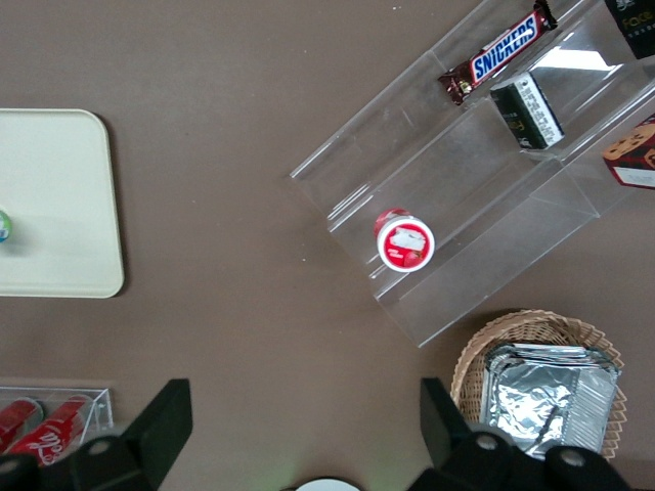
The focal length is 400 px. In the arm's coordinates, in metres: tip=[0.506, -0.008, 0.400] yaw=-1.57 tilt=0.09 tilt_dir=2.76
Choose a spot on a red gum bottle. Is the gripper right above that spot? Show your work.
Red gum bottle: pixel (404, 240)
Spot straight below the gripper: (336, 223)
Error right in the image ≈ 0.071 m
Error up in the image ≈ 0.008 m (as if seen from straight overhead; perspective puts the point's pixel below the landing spot)
Image right, in the arm's axes = (cos(yaw), sin(yaw)) = (cos(-1.57), sin(-1.57)) = (0.001, -1.000)
Image up, in the arm's axes = (-sin(yaw), cos(yaw)) = (1.000, 0.001)
Move = error right × image right + error up × image up = 0.071 × (0.001, -1.000) + 0.008 × (1.000, 0.001) = (0.008, -0.071) m
Target = tip + move = (0.506, -0.008) + (0.008, -0.071) = (0.514, -0.079) m
Distance to move = √(0.008² + (-0.071)²) = 0.071 m
Lined up (within 0.02 m)? 0.071 ≥ 0.02, so no
